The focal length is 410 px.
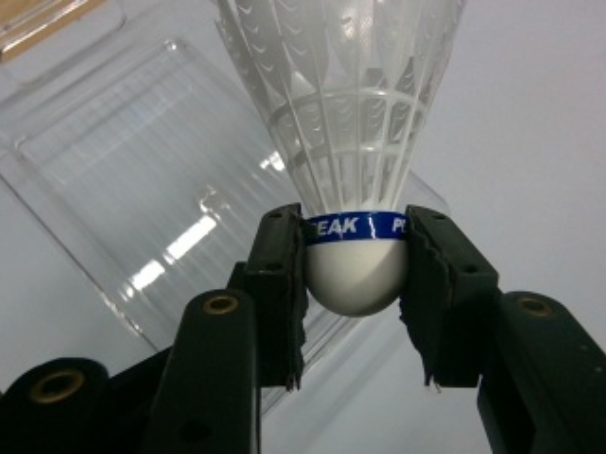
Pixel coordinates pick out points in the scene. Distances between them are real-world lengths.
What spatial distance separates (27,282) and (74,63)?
16.9 cm

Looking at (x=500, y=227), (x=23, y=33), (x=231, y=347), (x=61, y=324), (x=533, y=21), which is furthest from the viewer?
(x=533, y=21)

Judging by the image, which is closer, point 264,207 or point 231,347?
point 231,347

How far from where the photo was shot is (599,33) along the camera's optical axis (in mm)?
362

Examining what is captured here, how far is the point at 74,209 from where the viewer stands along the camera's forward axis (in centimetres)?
28.4

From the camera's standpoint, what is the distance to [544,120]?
1.083 ft

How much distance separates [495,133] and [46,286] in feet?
1.125

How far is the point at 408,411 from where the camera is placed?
0.257 m

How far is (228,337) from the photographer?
63mm

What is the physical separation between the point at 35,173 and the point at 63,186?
2.3 centimetres

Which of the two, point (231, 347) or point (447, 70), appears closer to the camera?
point (231, 347)

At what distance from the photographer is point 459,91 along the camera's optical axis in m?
0.333

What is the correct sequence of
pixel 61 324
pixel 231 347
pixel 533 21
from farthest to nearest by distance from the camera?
pixel 533 21 → pixel 61 324 → pixel 231 347

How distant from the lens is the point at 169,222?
286 millimetres

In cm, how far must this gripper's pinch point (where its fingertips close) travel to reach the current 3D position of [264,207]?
18.6

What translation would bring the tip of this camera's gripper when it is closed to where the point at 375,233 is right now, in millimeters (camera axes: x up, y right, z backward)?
(6, 2, 28)

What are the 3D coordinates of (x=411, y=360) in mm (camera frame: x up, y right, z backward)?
(-88, 72, -267)

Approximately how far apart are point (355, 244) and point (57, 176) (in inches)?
10.93

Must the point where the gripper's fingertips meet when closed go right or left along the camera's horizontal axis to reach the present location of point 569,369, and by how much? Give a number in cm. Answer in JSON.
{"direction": "right", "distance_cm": 2.4}

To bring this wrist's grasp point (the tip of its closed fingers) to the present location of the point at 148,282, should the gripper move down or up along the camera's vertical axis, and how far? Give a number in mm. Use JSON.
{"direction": "down", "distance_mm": 29}

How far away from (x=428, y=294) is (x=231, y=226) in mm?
221

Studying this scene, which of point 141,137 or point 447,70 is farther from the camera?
point 447,70

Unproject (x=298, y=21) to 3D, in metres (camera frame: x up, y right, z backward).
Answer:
(0.040, -0.001, -0.081)

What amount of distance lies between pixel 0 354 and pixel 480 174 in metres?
0.346

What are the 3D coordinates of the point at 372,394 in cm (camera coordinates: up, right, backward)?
(-10.7, 4.4, -25.9)

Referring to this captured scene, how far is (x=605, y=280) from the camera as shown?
0.954 ft

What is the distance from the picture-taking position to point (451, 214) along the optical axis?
30.0 cm
